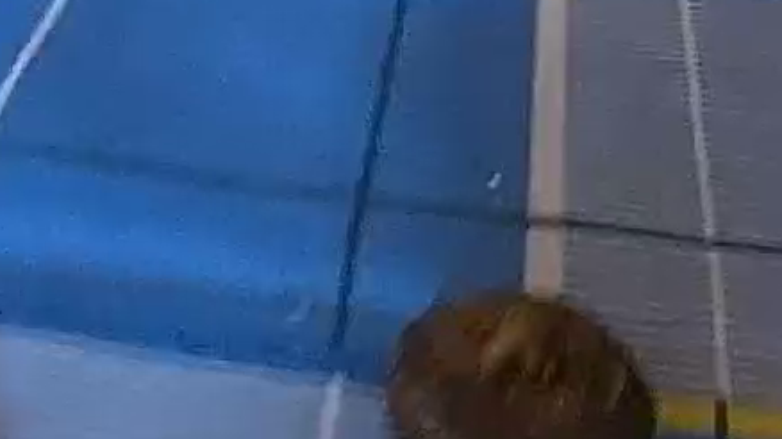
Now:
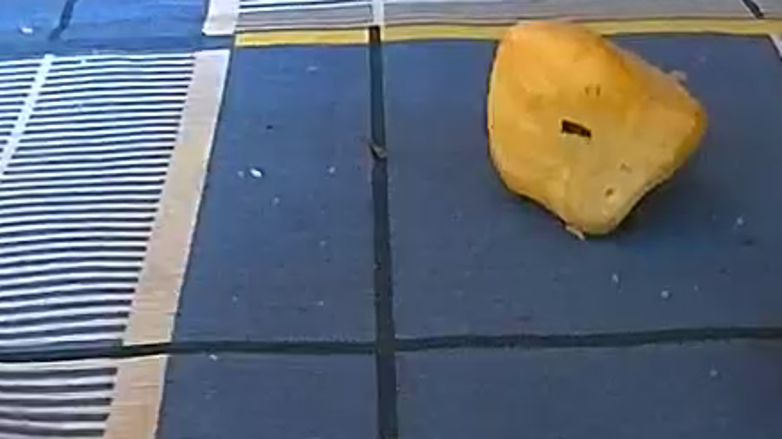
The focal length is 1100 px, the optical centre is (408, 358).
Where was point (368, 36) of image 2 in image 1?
[713, 422]
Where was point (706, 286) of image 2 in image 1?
out of view
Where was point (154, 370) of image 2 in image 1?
out of view
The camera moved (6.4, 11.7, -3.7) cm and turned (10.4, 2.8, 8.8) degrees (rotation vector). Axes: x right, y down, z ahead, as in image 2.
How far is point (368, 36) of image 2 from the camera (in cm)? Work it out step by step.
In image 1: (713, 422)
Lens distortion: too large to triangulate
Depth: about 24.8 cm
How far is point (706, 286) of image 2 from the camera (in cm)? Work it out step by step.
In image 1: out of view, so can't triangulate
Depth: about 17.6 cm
